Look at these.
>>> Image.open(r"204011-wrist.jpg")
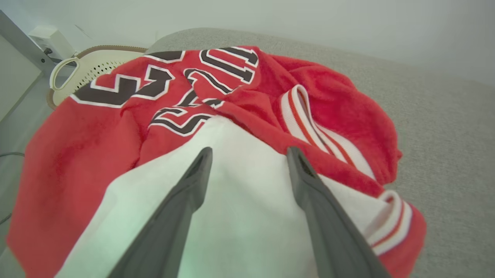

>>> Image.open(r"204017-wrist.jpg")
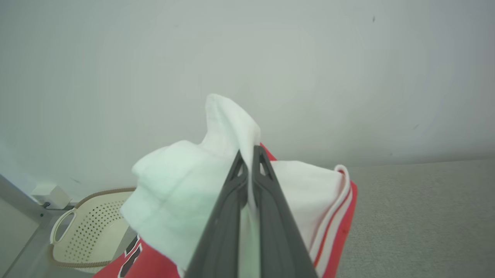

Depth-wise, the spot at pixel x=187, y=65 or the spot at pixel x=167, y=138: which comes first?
the spot at pixel x=187, y=65
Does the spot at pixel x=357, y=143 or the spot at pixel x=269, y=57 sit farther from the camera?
the spot at pixel x=357, y=143
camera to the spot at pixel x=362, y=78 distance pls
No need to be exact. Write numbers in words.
three hundred sixty-eight millimetres
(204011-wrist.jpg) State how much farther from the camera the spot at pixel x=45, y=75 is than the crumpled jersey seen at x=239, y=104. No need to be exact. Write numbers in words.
three hundred ninety-five millimetres
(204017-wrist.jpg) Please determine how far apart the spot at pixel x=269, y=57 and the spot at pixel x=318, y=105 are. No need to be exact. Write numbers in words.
one hundred forty-eight millimetres
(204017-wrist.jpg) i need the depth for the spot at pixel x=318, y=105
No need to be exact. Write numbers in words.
four hundred millimetres
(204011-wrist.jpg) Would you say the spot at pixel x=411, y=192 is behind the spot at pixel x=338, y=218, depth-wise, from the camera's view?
yep
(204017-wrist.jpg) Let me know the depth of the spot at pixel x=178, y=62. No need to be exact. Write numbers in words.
three hundred thirty-eight millimetres
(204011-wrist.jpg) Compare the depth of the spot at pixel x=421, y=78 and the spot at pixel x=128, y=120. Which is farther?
the spot at pixel x=421, y=78
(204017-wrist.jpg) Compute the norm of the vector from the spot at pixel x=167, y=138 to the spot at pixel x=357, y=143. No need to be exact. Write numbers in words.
four hundred sixty-seven millimetres
